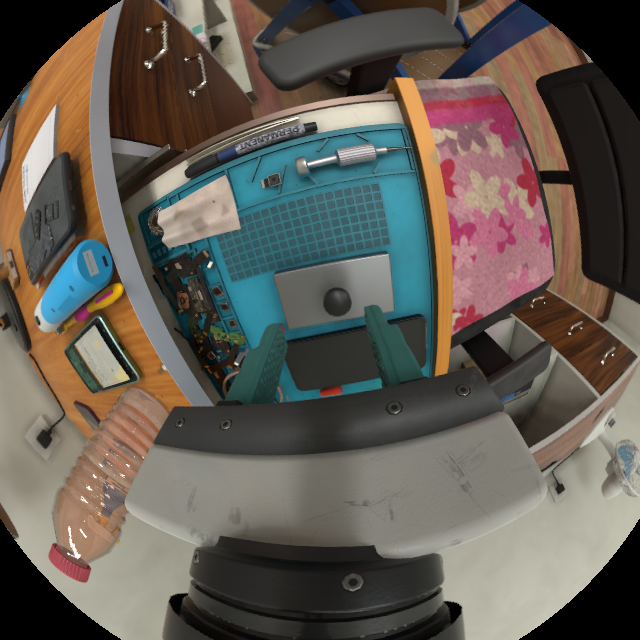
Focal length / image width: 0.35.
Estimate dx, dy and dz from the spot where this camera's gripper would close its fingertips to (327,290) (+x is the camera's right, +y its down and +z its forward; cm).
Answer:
(0.4, -3.2, 5.8)

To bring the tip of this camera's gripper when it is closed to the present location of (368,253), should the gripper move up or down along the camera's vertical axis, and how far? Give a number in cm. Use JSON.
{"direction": "up", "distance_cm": 6.7}

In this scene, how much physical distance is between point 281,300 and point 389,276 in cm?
10.5

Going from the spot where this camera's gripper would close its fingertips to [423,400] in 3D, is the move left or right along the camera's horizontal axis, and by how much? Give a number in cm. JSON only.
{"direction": "right", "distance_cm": 2.5}

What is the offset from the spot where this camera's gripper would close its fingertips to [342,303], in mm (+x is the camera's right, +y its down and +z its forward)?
(16, -18, 33)

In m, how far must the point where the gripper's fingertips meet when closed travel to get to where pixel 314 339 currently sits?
0.090

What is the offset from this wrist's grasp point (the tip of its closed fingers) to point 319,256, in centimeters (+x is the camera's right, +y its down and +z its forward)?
(-0.3, -6.4, 5.5)

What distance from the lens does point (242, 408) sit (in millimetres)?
67

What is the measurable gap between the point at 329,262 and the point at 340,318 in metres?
0.057

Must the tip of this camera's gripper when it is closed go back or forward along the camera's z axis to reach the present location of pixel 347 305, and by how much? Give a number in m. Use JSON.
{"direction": "forward", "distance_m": 0.034}

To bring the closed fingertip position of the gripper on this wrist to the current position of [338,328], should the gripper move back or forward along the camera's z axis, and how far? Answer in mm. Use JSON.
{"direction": "forward", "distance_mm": 91}

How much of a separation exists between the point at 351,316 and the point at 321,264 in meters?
0.059

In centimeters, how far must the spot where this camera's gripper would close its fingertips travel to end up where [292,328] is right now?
8.4

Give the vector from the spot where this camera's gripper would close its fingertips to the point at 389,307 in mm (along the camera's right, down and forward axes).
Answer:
(66, -17, 64)

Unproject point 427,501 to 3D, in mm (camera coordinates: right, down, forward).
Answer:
(21, 35, 30)

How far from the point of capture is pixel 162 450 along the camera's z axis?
5.2 cm

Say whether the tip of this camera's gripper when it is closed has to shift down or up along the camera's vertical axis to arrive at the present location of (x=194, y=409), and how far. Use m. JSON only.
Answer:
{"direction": "down", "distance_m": 0.028}

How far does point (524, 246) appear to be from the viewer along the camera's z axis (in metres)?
0.331

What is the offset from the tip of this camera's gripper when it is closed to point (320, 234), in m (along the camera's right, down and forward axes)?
(-0.002, -0.084, 0.046)

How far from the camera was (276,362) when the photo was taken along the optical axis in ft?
0.422
